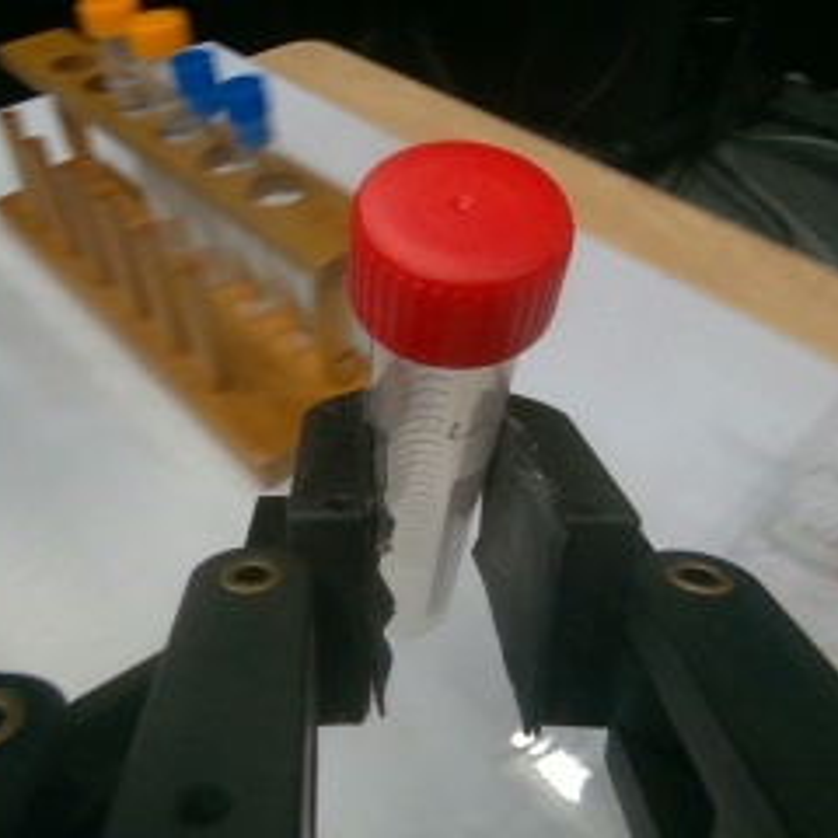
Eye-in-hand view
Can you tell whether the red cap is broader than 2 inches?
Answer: No.
